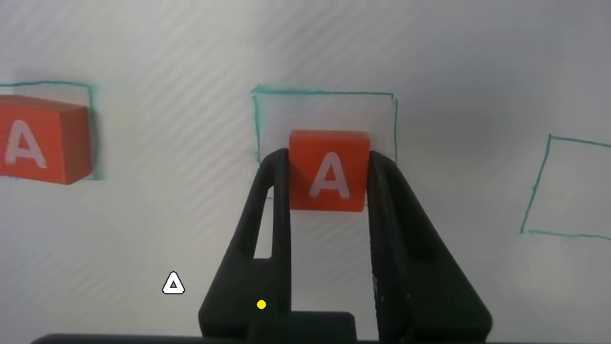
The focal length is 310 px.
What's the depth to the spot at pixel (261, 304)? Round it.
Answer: approx. 7 centimeters
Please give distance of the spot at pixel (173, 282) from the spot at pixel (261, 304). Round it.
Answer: approx. 10 centimeters
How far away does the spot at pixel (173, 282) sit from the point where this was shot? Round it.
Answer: approx. 15 centimeters
